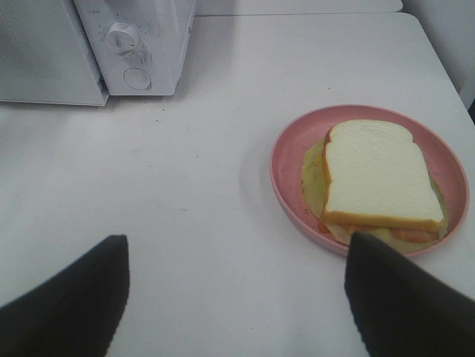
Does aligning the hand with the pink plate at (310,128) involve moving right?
yes
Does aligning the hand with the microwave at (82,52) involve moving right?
no
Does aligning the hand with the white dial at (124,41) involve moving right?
no
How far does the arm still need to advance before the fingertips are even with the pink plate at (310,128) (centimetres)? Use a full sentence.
The fingertips would draw level with the pink plate at (310,128) after a forward move of 35.7 centimetres.
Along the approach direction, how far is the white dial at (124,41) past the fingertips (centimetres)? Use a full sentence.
The axial distance from the jaws to the white dial at (124,41) is 36.7 centimetres.
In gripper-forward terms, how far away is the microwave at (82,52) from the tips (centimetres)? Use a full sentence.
The remaining forward travel before the fingers are even with the microwave at (82,52) is 39.5 centimetres.
